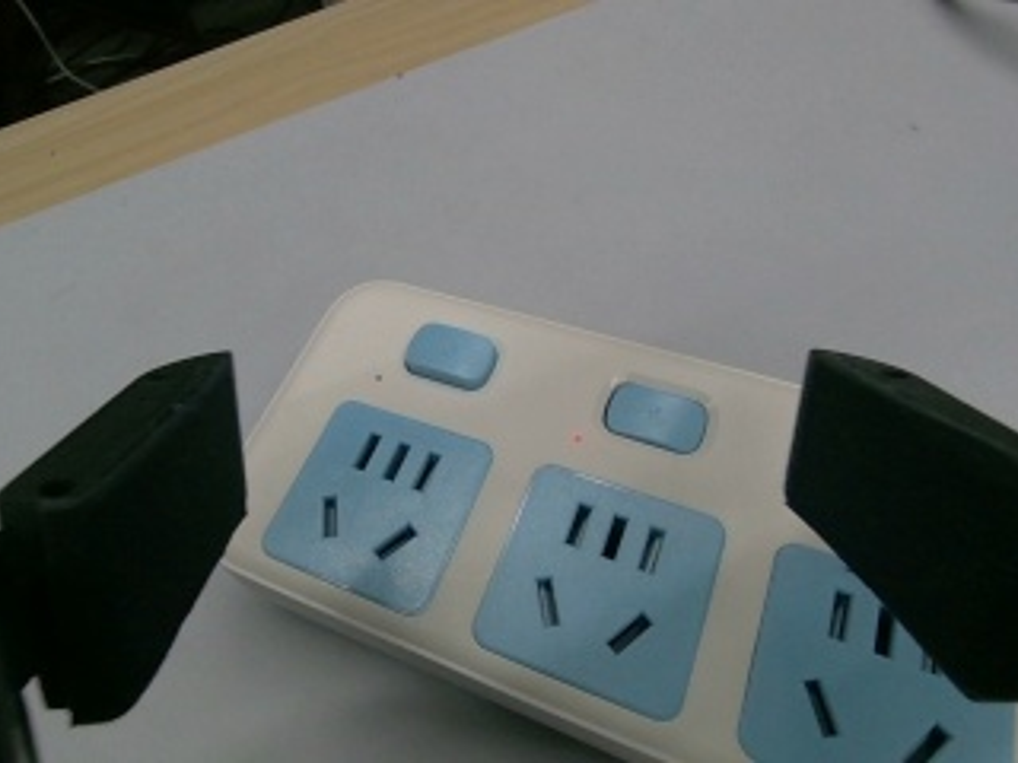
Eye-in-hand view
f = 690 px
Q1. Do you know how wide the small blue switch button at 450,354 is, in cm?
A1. Somewhere near 1.2 centimeters.

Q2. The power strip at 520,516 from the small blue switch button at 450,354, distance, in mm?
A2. They're about 36 millimeters apart.

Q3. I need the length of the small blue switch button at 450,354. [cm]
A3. around 1.8 centimeters

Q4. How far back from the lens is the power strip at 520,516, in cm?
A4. Looks like 12.2 centimeters.

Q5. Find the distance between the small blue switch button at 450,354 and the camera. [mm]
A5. 139 millimeters.

